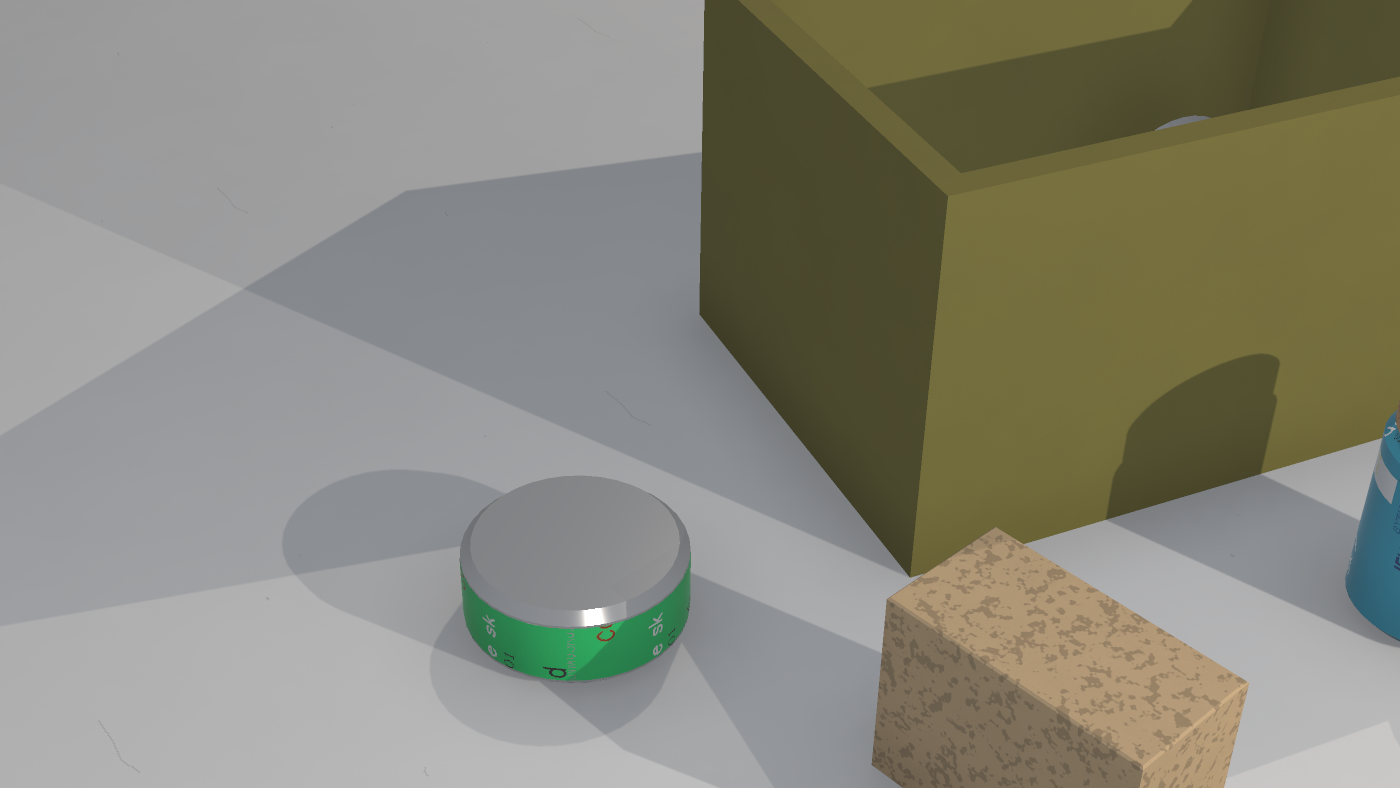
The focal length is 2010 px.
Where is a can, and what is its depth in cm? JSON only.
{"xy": [575, 579], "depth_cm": 71.9}
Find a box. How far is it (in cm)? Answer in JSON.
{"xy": [1042, 684], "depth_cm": 61.8}
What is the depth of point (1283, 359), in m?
0.797
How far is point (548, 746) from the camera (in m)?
0.701
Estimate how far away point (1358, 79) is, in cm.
90.3
